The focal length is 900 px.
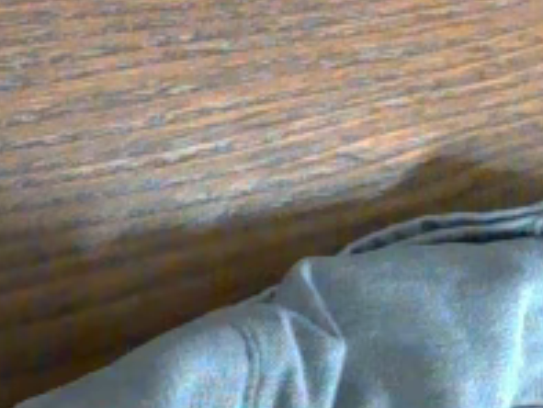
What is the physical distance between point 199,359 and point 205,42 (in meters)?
0.05

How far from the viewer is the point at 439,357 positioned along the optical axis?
0.16m

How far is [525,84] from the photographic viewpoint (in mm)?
192

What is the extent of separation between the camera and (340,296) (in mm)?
154

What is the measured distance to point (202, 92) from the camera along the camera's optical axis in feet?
0.47

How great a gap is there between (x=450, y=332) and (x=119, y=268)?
0.06 metres

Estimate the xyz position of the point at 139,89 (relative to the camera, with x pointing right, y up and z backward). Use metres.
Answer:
(-0.021, 0.017, -0.137)

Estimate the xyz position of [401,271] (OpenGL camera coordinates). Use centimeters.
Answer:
(2.2, -1.2, -16.0)

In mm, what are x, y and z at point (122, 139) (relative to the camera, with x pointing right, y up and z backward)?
(-23, 10, -135)

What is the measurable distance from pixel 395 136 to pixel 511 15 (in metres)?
0.04

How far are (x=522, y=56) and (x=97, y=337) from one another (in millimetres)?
108

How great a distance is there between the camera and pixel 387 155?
0.553ft

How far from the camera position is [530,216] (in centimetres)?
18.6

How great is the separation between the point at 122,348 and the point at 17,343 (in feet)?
0.06

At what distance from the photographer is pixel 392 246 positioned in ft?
0.54

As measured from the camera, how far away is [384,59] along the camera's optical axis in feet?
0.55

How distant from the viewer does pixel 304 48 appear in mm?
156

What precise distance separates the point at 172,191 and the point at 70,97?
0.02 m
